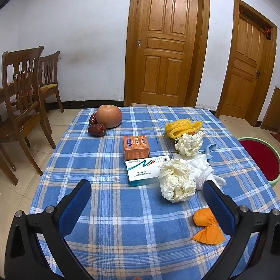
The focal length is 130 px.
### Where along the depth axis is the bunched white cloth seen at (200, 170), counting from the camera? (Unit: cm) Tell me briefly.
22.0 centimetres from the camera.

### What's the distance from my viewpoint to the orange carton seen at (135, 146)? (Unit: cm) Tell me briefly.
Approximately 25.0 centimetres.

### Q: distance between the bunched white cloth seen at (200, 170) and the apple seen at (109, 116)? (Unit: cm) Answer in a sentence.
I get 26.3 centimetres.

